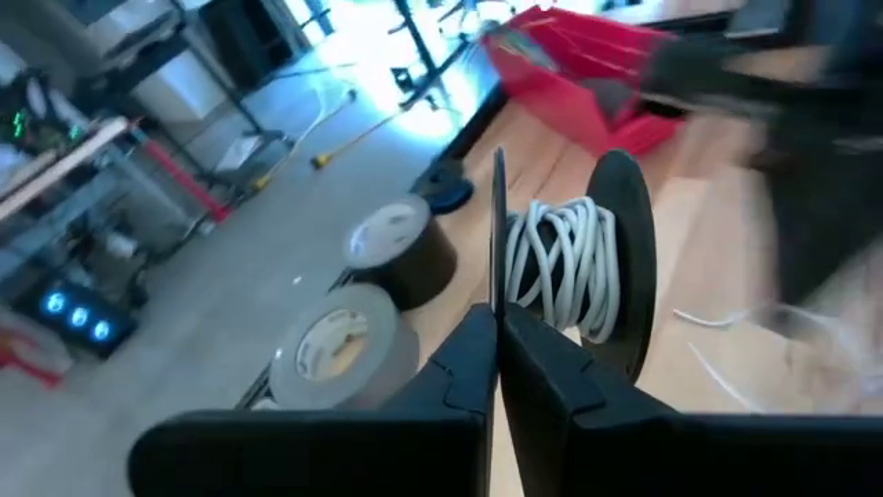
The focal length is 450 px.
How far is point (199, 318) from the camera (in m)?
2.259
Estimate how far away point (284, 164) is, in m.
3.167
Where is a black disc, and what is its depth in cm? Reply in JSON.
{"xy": [617, 192], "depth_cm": 13.6}
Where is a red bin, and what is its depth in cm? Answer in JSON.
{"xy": [599, 49], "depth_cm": 60.4}
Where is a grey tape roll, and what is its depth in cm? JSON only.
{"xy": [338, 336], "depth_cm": 45.6}
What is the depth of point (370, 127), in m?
3.015
